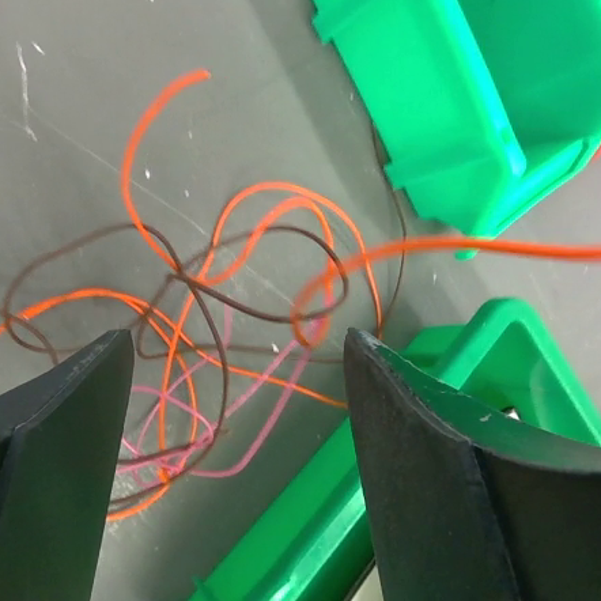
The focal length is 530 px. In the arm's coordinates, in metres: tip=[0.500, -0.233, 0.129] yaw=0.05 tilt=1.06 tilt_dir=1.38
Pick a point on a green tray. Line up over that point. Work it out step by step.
Green tray: pixel (461, 78)
Going straight down, the gripper lands at: (150, 347)
Gap right in the image ≈ 0.120 m
Gap up in the image ≈ 0.119 m
Image right, in the arm's axes = (cos(yaw), sin(yaw)) = (cos(0.05), sin(0.05)) = (0.999, 0.050)
Image up, in the arm's axes = (-sin(yaw), cos(yaw)) = (-0.050, 0.999)
Move = gap right · image right + gap up · image up = 0.120 · (0.999, 0.050) + 0.119 · (-0.050, 0.999) = (0.114, 0.125) m
Target = tip + move = (0.500, -0.233) + (0.114, 0.125) = (0.614, -0.108) m
Distance to move = √(0.114² + 0.125²) = 0.169 m
Already lined up (within 0.02 m)? 0.169 ≥ 0.02, so no
